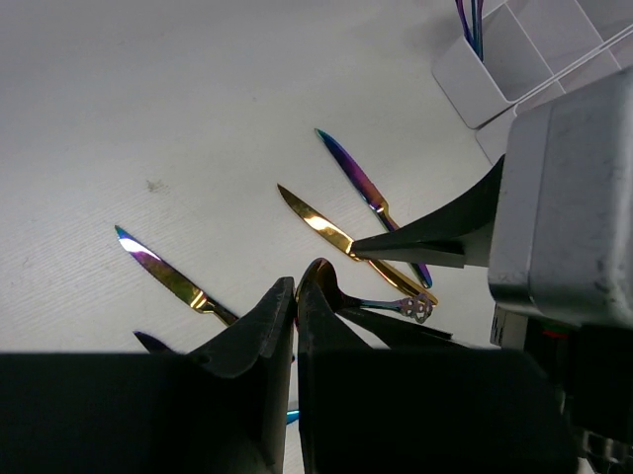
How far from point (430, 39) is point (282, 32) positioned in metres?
0.186

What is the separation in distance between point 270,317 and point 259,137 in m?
0.340

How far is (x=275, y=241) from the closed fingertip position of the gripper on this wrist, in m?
0.254

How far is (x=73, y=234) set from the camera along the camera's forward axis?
360mm

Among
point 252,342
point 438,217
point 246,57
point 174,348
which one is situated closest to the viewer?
point 252,342

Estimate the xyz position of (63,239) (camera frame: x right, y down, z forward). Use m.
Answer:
(-0.233, -0.003, 0.358)

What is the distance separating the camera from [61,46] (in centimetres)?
37.9

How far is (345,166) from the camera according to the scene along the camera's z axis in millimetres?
427

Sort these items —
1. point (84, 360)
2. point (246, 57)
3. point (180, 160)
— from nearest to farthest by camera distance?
1. point (84, 360)
2. point (180, 160)
3. point (246, 57)

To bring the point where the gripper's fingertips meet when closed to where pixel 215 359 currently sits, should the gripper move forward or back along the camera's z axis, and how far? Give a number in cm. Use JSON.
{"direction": "back", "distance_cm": 7.7}

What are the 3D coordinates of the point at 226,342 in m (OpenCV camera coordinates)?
(-0.019, 0.022, 0.085)

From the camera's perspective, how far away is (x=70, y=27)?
15.10 inches

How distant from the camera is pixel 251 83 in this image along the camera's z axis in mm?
417

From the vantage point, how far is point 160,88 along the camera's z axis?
0.395 meters

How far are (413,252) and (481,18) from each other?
1.110 ft

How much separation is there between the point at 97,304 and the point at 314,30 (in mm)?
374

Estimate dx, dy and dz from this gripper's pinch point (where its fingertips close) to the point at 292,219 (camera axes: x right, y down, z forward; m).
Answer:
(-0.016, -0.041, 0.258)

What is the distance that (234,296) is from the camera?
15.15 inches

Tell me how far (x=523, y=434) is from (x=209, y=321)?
0.371 m

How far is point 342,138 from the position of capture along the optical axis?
0.432 meters

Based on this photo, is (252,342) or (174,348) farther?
(174,348)

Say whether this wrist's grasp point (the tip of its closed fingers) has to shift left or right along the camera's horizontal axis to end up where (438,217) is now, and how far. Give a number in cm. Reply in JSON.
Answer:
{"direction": "right", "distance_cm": 5.8}

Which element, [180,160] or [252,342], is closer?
[252,342]

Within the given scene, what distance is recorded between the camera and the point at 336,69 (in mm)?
442

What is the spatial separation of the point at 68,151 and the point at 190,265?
0.160 m

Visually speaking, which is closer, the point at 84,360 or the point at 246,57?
the point at 84,360

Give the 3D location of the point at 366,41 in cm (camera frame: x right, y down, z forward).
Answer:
(6.4, -23.8, 45.5)
